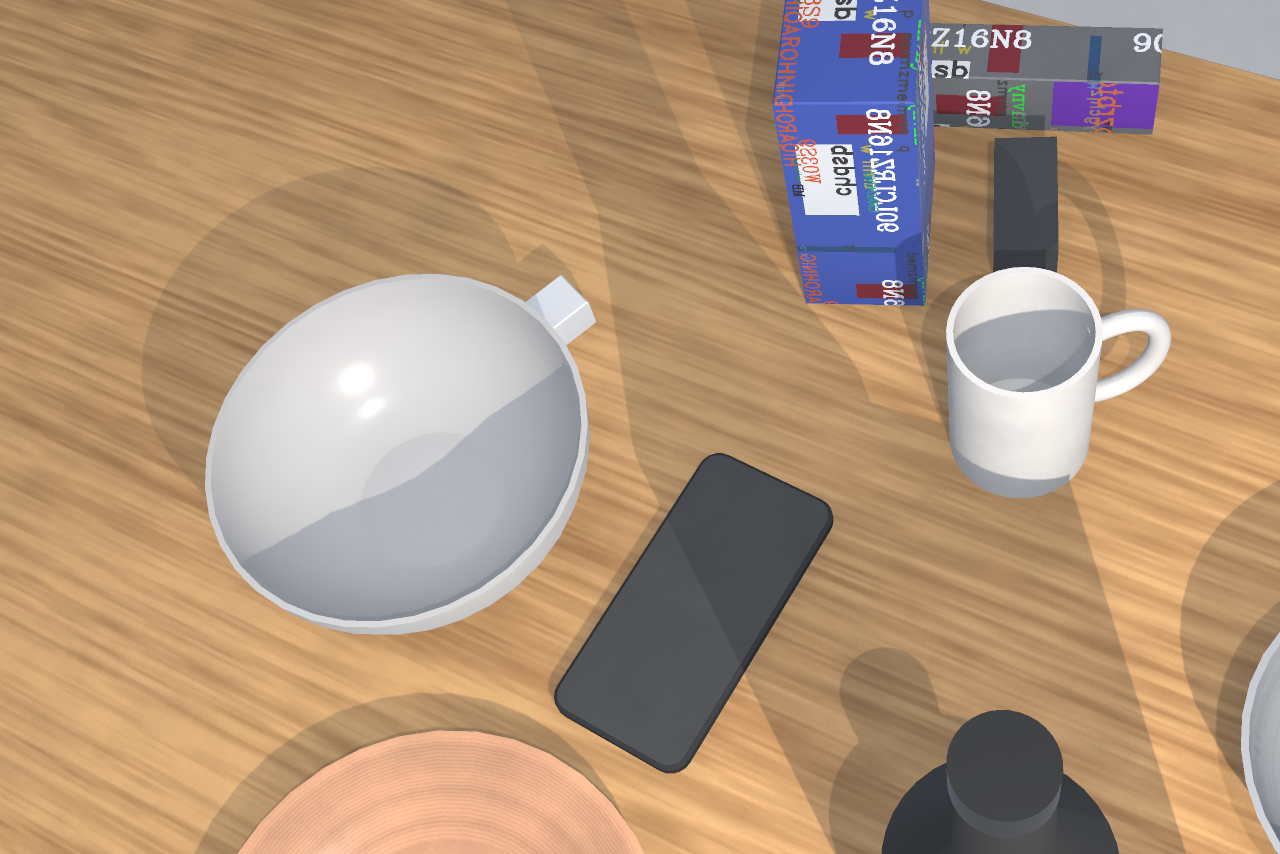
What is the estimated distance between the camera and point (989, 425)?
0.740 metres

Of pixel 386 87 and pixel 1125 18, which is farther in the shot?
pixel 1125 18

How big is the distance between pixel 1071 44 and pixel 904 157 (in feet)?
0.573

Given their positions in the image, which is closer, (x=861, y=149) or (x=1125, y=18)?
(x=861, y=149)

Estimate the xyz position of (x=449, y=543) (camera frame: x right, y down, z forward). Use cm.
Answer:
(-9.5, 5.8, 83.3)

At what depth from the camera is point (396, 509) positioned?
0.848 metres

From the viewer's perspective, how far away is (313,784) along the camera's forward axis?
76.7 cm

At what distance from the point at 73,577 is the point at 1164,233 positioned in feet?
1.934

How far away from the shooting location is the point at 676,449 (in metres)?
0.840

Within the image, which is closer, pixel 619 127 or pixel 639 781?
pixel 639 781

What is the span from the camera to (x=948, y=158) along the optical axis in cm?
89.3

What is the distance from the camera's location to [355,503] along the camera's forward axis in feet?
2.799

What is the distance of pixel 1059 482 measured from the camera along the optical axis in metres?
0.788

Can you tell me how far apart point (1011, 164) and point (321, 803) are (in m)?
0.463

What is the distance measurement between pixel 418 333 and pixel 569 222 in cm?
11.5

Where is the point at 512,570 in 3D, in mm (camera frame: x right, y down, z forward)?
(-57, 64, 749)

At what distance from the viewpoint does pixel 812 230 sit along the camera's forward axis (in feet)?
2.642
